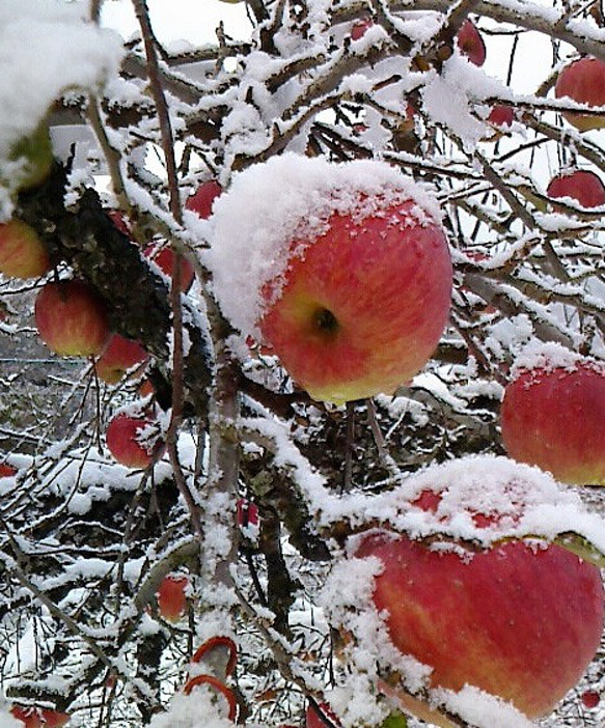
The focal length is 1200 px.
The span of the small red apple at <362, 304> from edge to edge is 0.080 metres.
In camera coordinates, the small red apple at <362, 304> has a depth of 0.459 metres.
